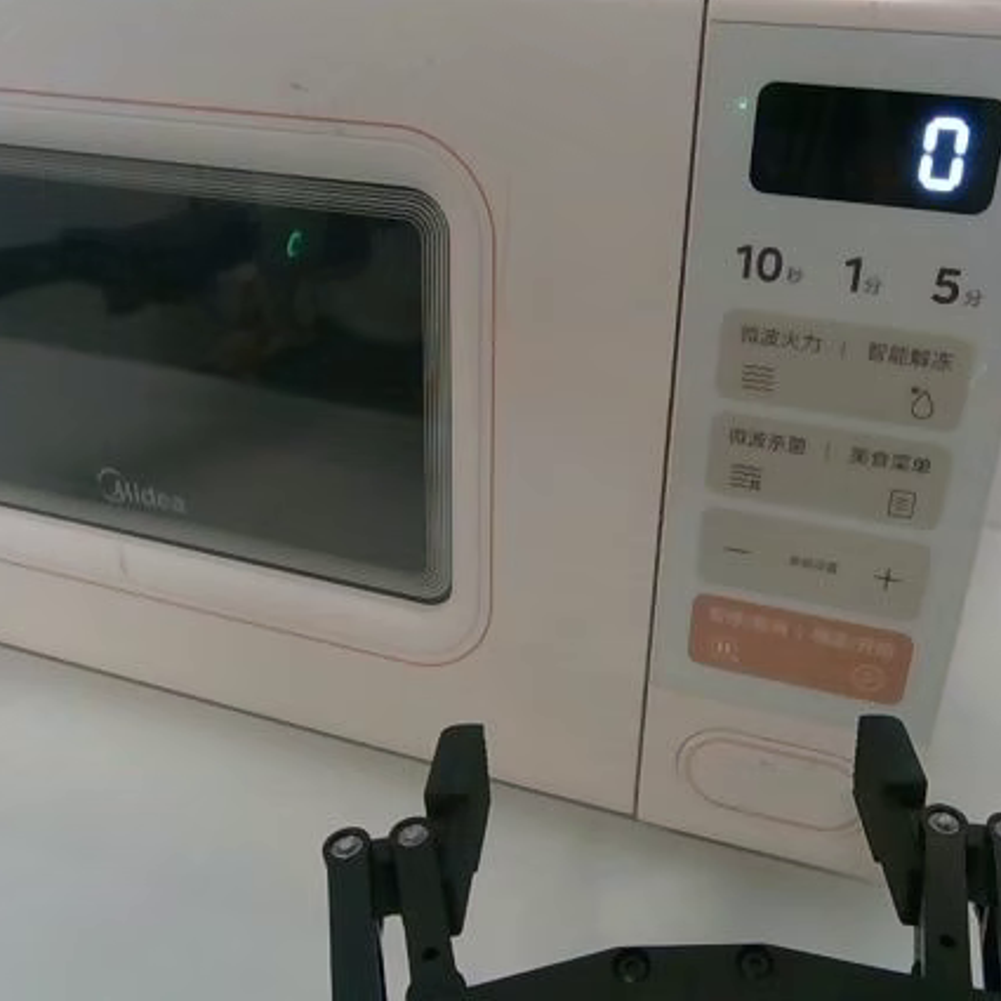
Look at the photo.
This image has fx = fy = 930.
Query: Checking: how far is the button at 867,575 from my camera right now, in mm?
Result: approx. 240 millimeters
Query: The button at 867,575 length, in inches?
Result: approx. 2.3 inches
